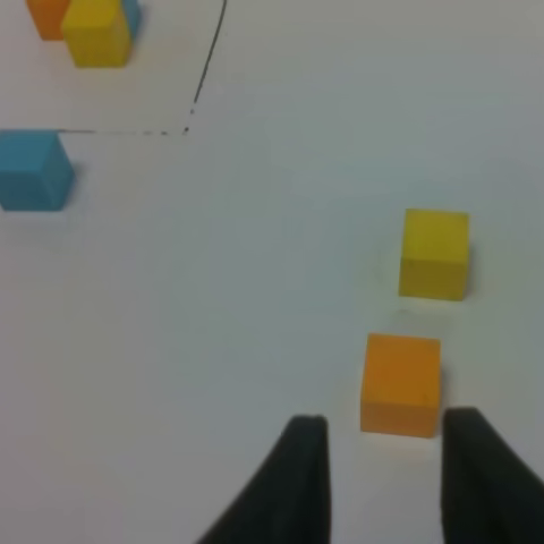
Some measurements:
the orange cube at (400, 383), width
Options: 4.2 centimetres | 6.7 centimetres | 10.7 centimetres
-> 4.2 centimetres
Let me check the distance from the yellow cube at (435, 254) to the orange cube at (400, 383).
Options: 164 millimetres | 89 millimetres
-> 89 millimetres
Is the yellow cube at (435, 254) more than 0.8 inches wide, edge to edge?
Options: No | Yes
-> Yes
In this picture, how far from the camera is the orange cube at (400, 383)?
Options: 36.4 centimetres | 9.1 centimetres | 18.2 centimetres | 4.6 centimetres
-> 36.4 centimetres
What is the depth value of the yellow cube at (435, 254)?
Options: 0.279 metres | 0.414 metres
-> 0.414 metres
